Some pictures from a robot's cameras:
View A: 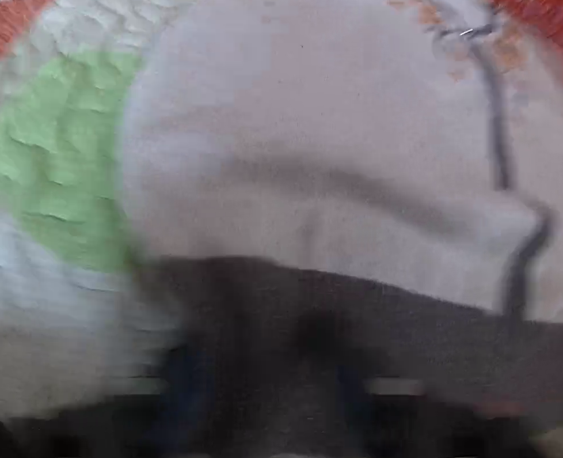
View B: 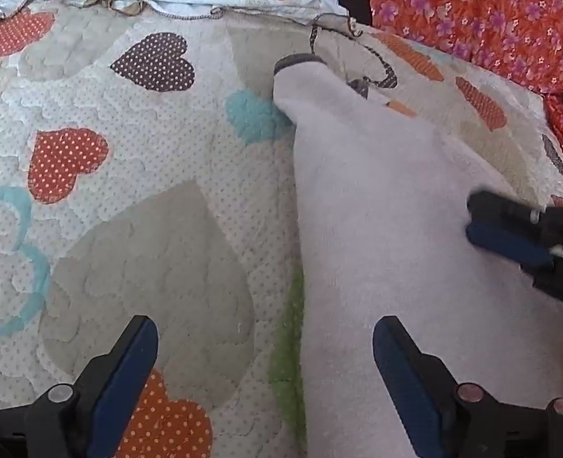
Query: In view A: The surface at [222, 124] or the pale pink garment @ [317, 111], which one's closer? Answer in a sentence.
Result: Looking at the pale pink garment @ [317, 111] and the surface at [222, 124], what sits nearer the lens is the surface at [222, 124].
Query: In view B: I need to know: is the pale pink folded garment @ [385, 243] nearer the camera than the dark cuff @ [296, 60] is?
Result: Yes
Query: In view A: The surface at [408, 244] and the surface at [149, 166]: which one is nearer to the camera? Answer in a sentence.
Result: Of the surface at [408, 244] and the surface at [149, 166], nearest the camera position is the surface at [149, 166].
